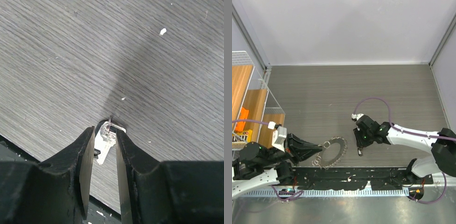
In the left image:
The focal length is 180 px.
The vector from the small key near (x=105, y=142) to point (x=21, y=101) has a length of 98 mm.
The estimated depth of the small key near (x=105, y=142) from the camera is 183 mm.
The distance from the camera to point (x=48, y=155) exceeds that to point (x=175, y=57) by 70 mm.
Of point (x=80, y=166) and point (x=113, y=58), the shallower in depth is point (x=80, y=166).
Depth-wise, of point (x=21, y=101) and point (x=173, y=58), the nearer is point (x=173, y=58).
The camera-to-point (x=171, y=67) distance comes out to 144 mm.
